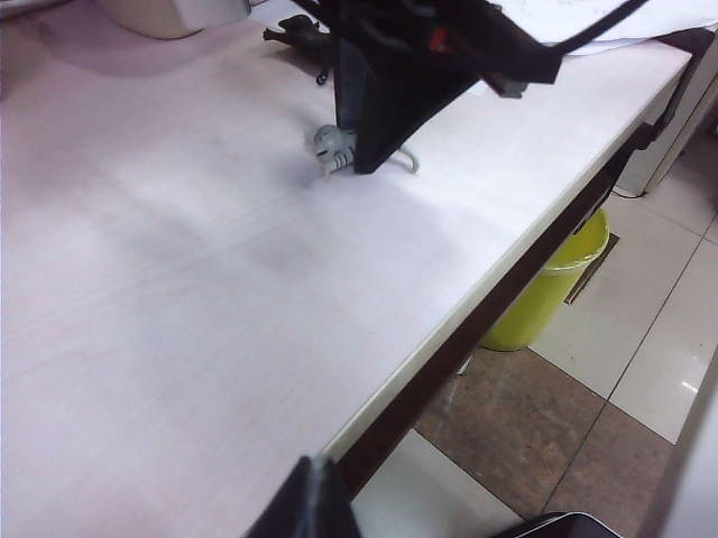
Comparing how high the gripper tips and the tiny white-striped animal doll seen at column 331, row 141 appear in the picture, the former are lower.
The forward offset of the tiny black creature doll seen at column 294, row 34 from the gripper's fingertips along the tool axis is 0.282 m.
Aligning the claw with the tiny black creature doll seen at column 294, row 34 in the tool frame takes 0.039 m to the left and 0.054 m up.
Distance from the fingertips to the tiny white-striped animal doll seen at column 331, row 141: 0.182 m.
